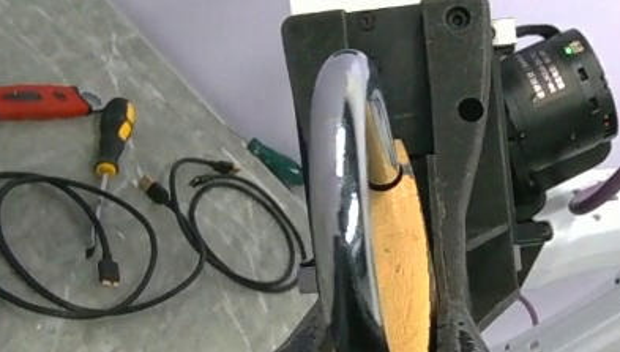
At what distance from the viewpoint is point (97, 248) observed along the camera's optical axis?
61.3cm

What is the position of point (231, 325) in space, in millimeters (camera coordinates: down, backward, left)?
(141, -650, 71)

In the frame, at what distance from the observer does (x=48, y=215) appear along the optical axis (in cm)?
60.8

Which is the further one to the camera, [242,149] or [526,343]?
[242,149]

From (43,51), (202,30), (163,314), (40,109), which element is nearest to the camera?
(163,314)

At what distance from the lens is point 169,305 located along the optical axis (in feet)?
2.04

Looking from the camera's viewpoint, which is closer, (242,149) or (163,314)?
(163,314)

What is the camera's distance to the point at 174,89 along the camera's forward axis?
2.816ft

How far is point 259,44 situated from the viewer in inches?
35.03

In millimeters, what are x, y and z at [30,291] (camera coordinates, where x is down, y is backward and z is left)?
(88, -546, 206)

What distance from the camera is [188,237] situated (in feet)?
2.25

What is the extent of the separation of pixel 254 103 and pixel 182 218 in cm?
27.3

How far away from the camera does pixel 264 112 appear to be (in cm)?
91.5

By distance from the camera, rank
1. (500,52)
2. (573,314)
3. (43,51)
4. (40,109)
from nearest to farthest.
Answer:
(500,52) < (573,314) < (40,109) < (43,51)

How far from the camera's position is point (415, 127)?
22.8 centimetres

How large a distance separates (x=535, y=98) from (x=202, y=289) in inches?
17.41

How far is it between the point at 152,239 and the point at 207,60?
355mm

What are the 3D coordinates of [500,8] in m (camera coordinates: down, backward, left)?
(-0.188, -0.754, -0.215)

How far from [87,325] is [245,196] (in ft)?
0.92

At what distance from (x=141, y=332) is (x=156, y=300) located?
0.094 feet

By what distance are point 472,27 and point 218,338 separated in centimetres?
47.9

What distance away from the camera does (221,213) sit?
75.2cm

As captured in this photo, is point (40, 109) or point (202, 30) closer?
point (40, 109)
